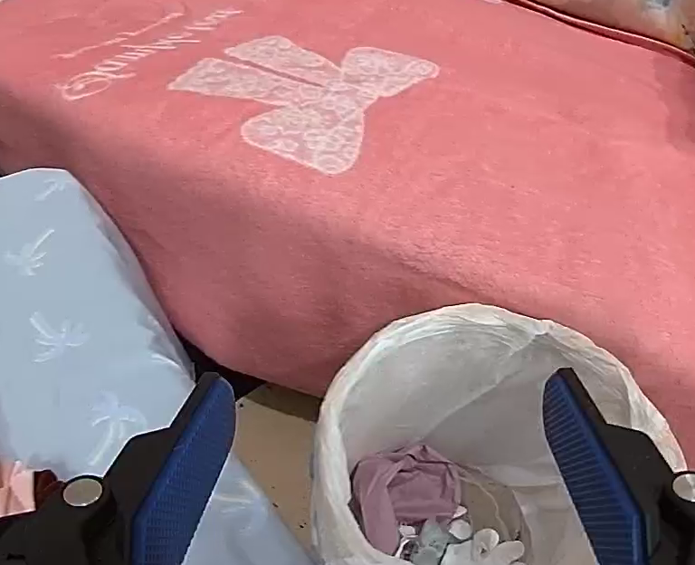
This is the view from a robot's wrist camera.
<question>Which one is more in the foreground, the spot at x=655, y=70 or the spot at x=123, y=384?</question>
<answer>That would be the spot at x=123, y=384.</answer>
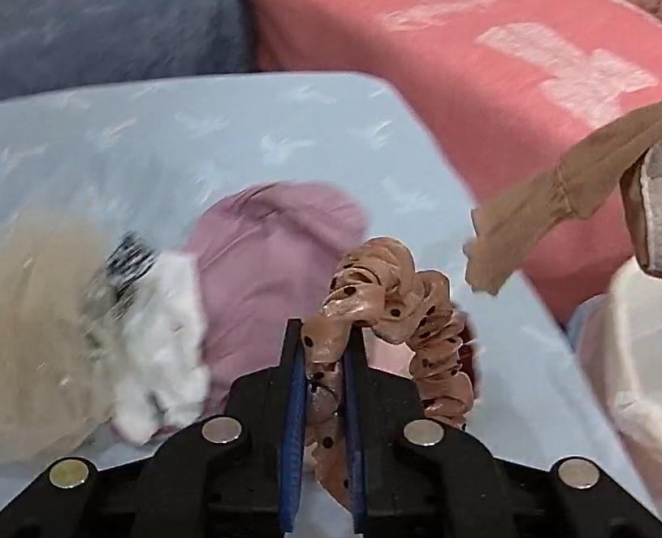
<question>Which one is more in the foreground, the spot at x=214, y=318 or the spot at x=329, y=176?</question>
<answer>That would be the spot at x=214, y=318.</answer>
